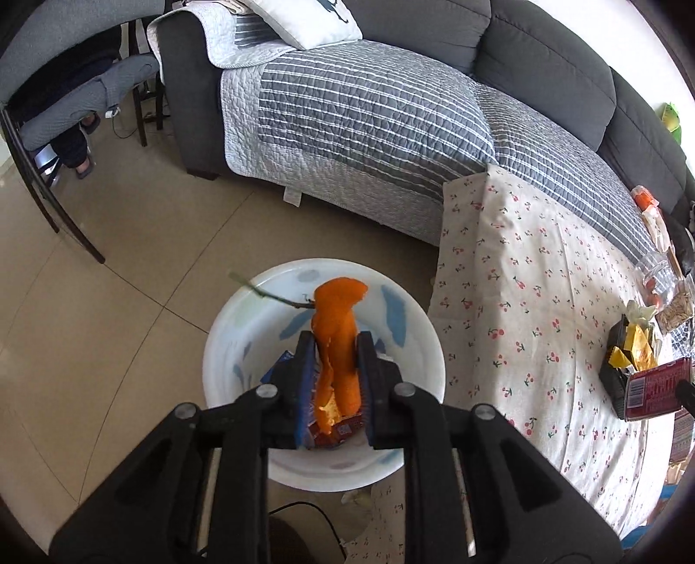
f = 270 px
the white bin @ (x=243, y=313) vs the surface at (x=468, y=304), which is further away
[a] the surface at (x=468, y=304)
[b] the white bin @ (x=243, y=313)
a
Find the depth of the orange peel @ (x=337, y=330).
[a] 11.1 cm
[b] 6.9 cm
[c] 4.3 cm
a
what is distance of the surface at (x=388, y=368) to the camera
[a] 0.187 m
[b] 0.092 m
b
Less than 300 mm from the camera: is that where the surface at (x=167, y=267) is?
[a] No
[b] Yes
a
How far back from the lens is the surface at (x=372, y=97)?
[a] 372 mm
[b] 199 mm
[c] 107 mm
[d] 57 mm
a
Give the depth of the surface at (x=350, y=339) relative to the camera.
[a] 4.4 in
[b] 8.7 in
a
